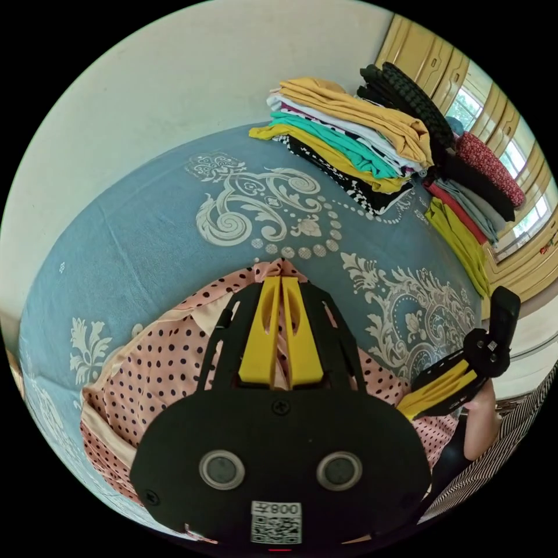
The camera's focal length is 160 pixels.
> please estimate depth for point <204, 172>
Measure in mm.
roughly 283 mm
> How far is point <306, 404> away from point <219, 158>? Measure in mm.
roughly 459 mm
> Camera-wise, point <347, 161> or point <377, 385>, which is closer?
point <377, 385>
> how far point <219, 189> from point <204, 172>
Measure in mm.
roughly 79 mm
> How far away from the viewer does point <219, 189> sit? Measure in mm.
roughly 270 mm
> Looking at this photo, what's the depth of point <219, 158>? Measure in mm.
roughly 309 mm
> Which is closer to where the photo was taken from, point <306, 404> or point <353, 236>?
point <306, 404>
> I need the actual distance from point <377, 385> to point <353, 236>, not the on-screen one. Measure in mm.
roughly 249 mm
